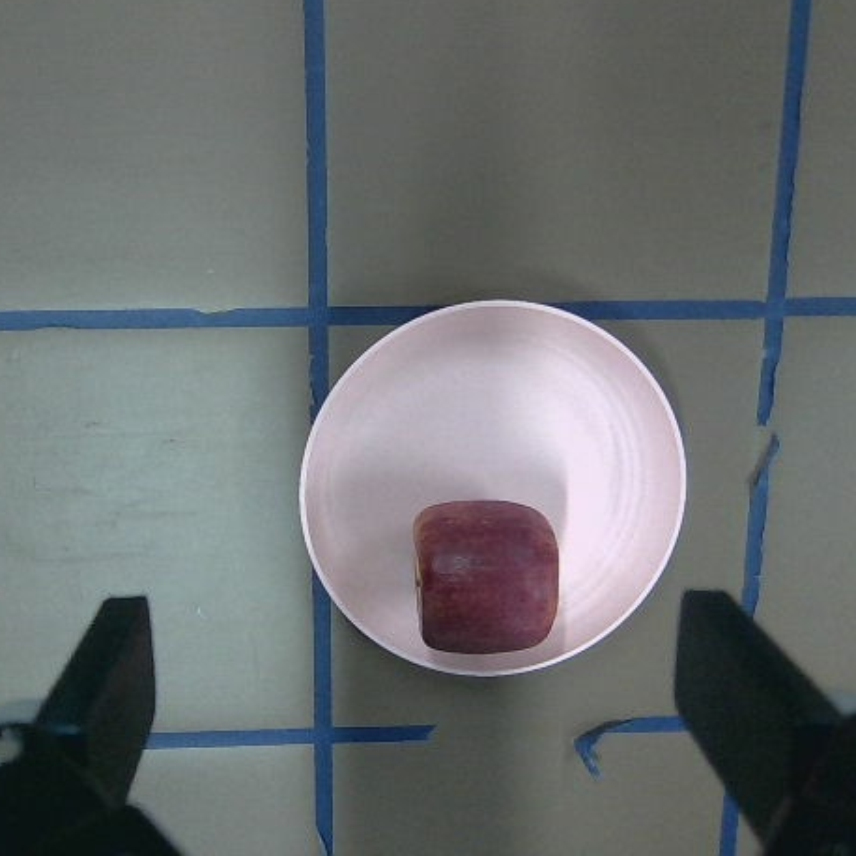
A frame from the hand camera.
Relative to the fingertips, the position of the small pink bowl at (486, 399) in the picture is higher.
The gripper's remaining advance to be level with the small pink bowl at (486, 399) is 304 mm.
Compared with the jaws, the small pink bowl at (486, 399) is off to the right.
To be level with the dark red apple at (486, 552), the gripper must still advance 230 mm.
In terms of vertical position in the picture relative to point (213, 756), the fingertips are further up.
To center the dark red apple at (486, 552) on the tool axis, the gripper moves 46 mm right and 78 mm down.
